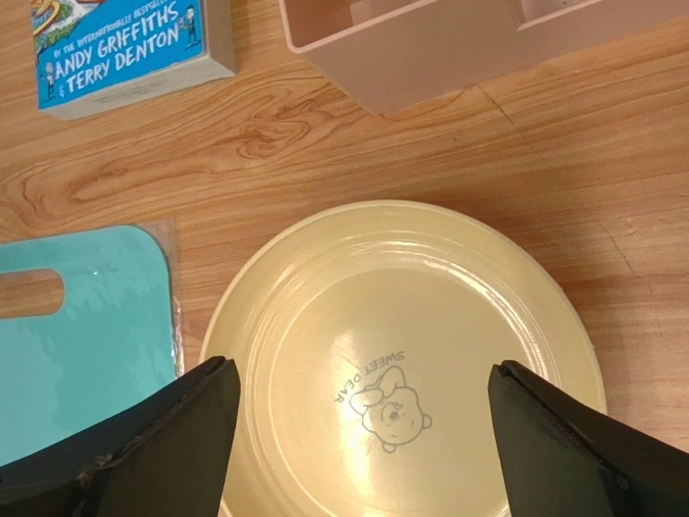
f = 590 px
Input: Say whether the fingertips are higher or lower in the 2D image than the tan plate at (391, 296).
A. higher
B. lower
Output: B
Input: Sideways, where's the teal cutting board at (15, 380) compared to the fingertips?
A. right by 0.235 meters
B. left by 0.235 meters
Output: B
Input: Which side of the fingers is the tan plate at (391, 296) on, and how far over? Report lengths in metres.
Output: Right by 0.015 meters.
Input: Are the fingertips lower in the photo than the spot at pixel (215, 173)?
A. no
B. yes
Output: B
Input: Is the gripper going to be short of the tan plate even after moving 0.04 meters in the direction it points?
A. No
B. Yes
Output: B
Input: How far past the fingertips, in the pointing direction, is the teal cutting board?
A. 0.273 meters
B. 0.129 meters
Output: B
